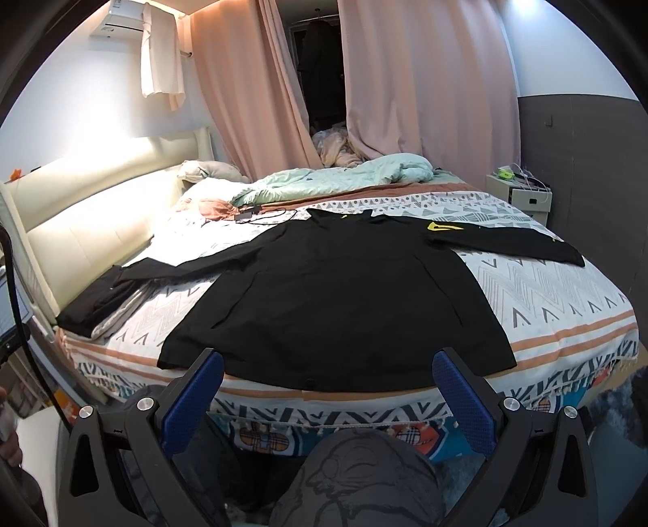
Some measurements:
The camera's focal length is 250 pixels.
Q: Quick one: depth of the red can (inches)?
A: This image doesn't seem to have a red can in it.
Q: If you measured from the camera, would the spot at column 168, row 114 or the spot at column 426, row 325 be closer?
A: The spot at column 426, row 325
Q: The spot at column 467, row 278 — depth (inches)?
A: About 17.5 in
